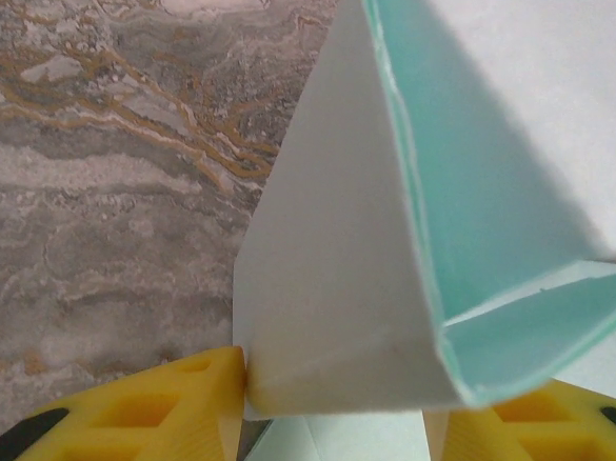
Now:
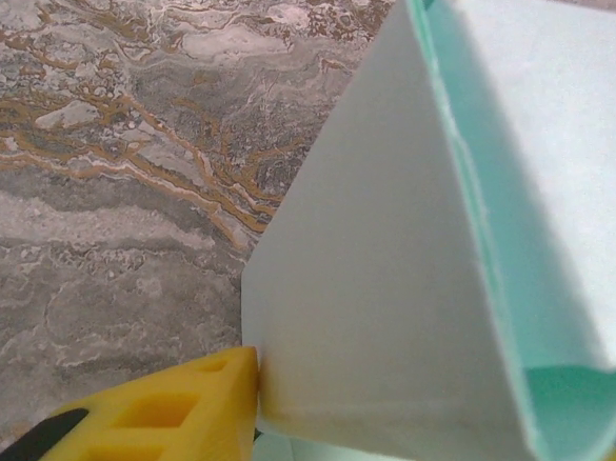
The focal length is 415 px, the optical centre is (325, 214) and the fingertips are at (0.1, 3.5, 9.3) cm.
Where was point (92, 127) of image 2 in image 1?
[76, 81]
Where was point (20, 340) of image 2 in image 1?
[22, 276]
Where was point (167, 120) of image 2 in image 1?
[150, 74]
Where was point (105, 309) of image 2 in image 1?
[101, 249]
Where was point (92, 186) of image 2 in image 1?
[80, 136]
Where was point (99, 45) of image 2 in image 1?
[78, 2]
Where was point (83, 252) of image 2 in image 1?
[76, 196]
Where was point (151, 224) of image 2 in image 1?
[139, 171]
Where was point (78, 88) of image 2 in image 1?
[60, 43]
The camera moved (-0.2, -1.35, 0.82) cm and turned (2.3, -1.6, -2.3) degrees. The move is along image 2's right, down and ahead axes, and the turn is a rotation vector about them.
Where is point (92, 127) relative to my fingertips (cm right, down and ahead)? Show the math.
Match in image 1: (76, 81)
Lens distortion: small
With the camera's turn undone = (76, 81) rotated by (-2.3, 1.6, 2.3) degrees = (99, 92)
Parallax in y = 92 - 127 = -35 px
Pixels from centre = 92 - 214 = -122 px
Depth = (focal length × move down - pixels from centre × move ahead) / parallax = (415 × (-1.35) - (-122) × 0.82) / (-35) = (-560.25 - (-100.04)) / (-35) = -460.21 / (-35) = 13.1 cm
Right of the camera ≈ -7.5 cm
Down from the camera ≈ -2.8 cm
Offset = (right, down, depth) - fingertips = (-7.5, -2.8, 13.1) - (0.1, 3.5, 9.3) = (-7.6, -6.3, 3.8) cm
Would closing now pinch that exact spot? no
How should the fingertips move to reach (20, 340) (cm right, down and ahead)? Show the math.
Match in image 1: (22, 276)
Lens distortion: small
With the camera's turn undone = (22, 276) rotated by (-2.3, 1.6, 2.3) degrees = (35, 280)
Parallax in y = 280 - 340 = -60 px
Pixels from centre = 280 - 214 = 66 px
Depth = (focal length × move down - pixels from centre × move ahead) / parallax = (415 × (-1.35) - 66 × 0.82) / (-60) = (-560.25 - 54.12) / (-60) = -614.37 / (-60) = 10.2 cm
Right of the camera = (x - centre x) × depth / focal length = (20 - 325) × 10.2 / 415 = -7.5 cm
Down from the camera = (y - centre y) × depth / focal length = (340 - 214) × 10.2 / 415 = 3.1 cm
Offset = (right, down, depth) - fingertips = (-7.5, 3.1, 10.2) - (0.1, 3.5, 9.3) = (-7.6, -0.4, 0.9) cm
Would closing now pinch that exact spot? no
